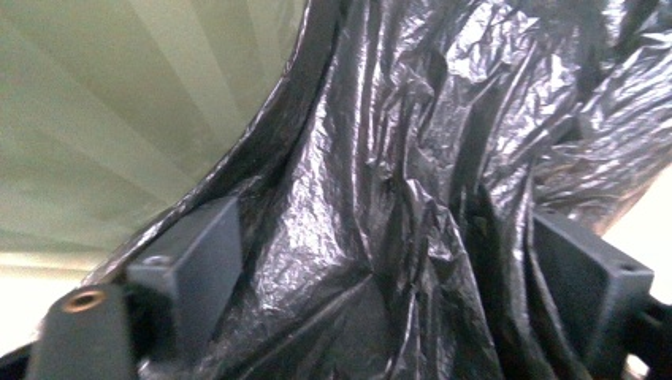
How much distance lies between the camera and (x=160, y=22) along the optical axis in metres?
0.150

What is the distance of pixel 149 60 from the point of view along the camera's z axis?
14.4 centimetres

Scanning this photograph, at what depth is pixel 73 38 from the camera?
148 mm

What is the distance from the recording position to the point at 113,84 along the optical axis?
141 millimetres

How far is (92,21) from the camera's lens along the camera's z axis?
0.150 metres

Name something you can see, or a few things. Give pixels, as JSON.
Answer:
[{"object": "bin", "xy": [135, 111]}]
